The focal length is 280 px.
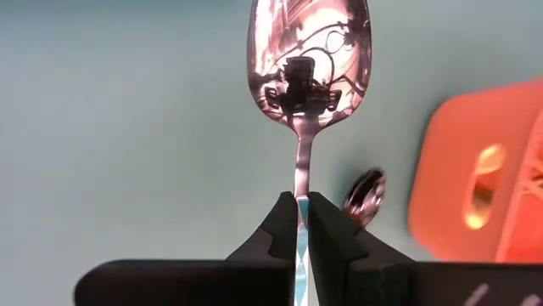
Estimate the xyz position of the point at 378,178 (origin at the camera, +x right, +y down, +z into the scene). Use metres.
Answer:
(0.075, 0.016, 0.195)

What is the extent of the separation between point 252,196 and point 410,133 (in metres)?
0.14

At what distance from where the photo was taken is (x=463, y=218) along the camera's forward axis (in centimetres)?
16.4

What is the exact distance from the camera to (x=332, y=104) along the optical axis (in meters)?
0.10

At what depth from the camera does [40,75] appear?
0.463ft

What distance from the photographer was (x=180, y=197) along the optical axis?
0.18 m

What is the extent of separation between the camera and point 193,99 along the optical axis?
169 mm

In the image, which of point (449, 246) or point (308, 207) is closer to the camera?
point (308, 207)

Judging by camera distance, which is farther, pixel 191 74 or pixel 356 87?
pixel 191 74

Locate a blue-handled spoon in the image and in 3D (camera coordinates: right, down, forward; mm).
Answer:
(303, 76), at (10, -27, 93)

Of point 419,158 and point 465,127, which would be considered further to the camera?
point 419,158

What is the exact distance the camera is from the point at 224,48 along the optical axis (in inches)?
6.66

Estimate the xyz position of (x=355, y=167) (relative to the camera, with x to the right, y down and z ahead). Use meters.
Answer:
(0.063, 0.009, 0.212)

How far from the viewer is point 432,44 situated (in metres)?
0.21

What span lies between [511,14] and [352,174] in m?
0.20

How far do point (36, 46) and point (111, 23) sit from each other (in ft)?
0.12

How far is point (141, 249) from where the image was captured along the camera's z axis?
176 millimetres

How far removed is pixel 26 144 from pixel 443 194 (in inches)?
9.81
